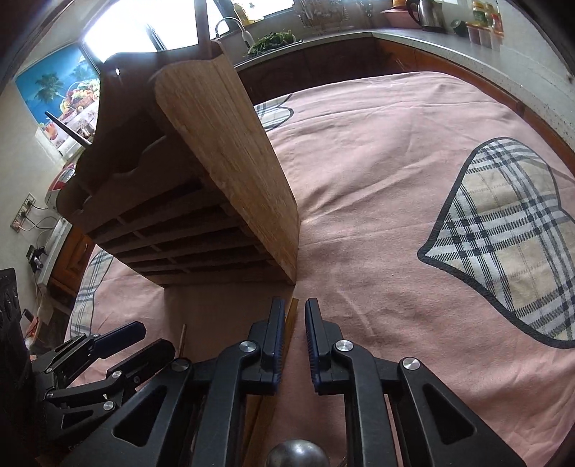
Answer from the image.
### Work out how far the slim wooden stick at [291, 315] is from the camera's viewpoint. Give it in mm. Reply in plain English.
The estimated depth of the slim wooden stick at [291, 315] from the camera is 132 mm.

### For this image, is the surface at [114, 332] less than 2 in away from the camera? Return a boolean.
false

